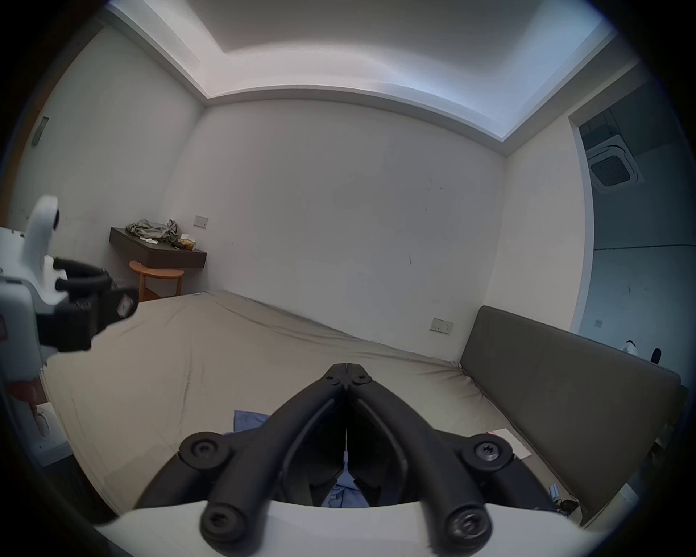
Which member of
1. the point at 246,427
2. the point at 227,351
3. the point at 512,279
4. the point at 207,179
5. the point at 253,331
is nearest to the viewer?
the point at 246,427

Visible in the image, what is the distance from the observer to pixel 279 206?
4.788 feet

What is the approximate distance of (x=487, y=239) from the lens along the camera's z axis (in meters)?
1.359

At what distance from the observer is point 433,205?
1380 millimetres

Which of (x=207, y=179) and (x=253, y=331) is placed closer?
(x=253, y=331)

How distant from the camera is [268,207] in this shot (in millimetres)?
1466

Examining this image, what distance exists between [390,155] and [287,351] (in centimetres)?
151.5

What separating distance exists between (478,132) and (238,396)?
2238 millimetres

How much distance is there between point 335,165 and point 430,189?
73.9cm

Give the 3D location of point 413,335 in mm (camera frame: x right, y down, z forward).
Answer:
(478, 420, 1431)

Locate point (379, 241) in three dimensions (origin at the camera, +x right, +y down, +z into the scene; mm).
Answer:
(219, -264, 1421)

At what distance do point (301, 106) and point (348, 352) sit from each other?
2053 millimetres

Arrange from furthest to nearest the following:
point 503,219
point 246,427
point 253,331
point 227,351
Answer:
1. point 503,219
2. point 253,331
3. point 227,351
4. point 246,427

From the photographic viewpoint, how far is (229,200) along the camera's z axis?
1489 millimetres

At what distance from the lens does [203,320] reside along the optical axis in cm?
90.3

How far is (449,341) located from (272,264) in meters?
1.470

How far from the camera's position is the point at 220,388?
52.5 centimetres

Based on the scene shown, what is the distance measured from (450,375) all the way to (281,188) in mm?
1815

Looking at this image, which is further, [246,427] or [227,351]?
[227,351]

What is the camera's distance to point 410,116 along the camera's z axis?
1.337 metres

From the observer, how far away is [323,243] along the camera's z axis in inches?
57.03

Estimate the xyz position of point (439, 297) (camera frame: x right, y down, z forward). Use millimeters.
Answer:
(665, 136, 1408)

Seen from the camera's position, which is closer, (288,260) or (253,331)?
(253,331)
